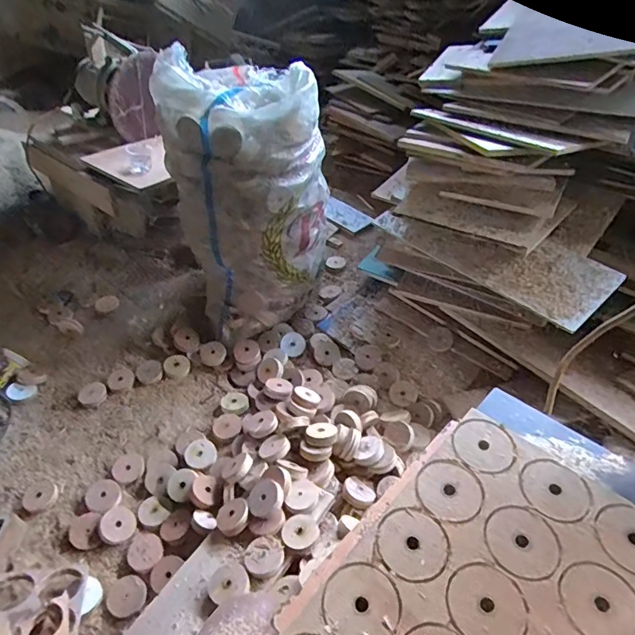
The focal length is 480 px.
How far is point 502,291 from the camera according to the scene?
1059 mm

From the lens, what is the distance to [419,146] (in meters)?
1.294

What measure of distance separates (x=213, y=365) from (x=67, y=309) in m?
0.573

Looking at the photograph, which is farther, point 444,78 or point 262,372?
point 444,78

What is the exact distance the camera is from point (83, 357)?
4.259 ft

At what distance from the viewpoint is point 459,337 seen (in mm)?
1245

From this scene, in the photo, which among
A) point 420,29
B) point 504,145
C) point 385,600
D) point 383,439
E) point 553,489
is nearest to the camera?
point 385,600

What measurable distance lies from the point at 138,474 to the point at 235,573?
354 mm

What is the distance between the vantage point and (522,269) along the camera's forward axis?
3.591 feet

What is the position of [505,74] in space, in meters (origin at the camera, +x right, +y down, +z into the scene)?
(0.512, -0.664, 1.297)

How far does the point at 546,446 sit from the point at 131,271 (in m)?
1.367

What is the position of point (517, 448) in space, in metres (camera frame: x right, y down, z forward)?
(0.214, 0.140, 0.508)

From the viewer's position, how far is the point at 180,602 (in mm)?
765

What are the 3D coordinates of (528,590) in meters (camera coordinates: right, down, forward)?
(0.178, 0.231, 0.402)

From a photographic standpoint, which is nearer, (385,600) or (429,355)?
(385,600)

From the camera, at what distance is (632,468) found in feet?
1.660

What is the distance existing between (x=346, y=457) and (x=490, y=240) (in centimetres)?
60.7

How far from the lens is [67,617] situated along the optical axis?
76.0 cm

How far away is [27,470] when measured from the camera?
3.503 feet

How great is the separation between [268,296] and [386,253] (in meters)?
0.378

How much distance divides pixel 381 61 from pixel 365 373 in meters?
1.945

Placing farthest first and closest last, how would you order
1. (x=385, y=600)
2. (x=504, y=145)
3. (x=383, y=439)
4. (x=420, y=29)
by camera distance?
(x=420, y=29)
(x=504, y=145)
(x=383, y=439)
(x=385, y=600)
